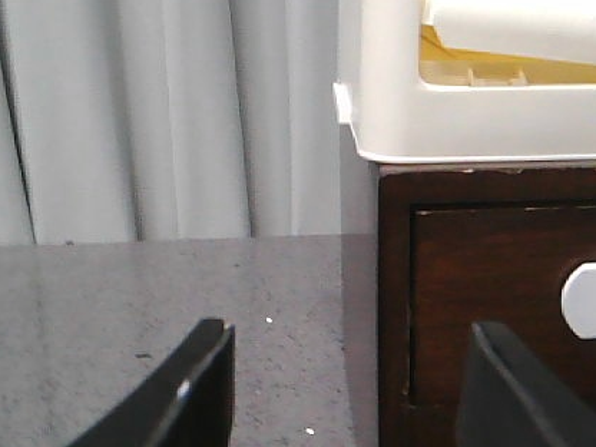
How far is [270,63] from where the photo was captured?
2.552ft

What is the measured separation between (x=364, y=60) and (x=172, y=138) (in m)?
0.557

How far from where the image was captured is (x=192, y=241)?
0.821m

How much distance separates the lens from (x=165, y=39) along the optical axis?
29.13 inches

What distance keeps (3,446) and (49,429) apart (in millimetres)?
28

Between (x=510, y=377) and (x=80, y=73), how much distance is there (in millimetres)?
744

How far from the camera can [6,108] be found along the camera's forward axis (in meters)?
0.788

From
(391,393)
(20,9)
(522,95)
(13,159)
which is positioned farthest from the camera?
(13,159)

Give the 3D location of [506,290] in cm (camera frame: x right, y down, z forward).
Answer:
(7.8, 2.5, 26.4)

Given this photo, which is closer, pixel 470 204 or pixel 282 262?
pixel 470 204

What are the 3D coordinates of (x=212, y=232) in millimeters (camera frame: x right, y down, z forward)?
(-98, 10, 829)

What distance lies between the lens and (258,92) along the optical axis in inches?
31.11

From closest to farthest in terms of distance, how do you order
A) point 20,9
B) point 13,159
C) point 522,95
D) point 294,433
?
point 522,95 < point 294,433 < point 20,9 < point 13,159

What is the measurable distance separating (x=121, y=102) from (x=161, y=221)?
14.3 cm

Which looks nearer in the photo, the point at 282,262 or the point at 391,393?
the point at 391,393

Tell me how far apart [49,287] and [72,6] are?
0.941 ft

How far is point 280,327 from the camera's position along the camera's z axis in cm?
61.4

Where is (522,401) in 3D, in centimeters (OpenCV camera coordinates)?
(2.7, 2.2, 8.7)

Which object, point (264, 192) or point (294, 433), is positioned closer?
point (294, 433)

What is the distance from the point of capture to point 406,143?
0.254 m

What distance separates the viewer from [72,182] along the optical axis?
0.808m

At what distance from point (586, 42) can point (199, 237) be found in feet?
2.065

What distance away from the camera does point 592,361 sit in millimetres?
272
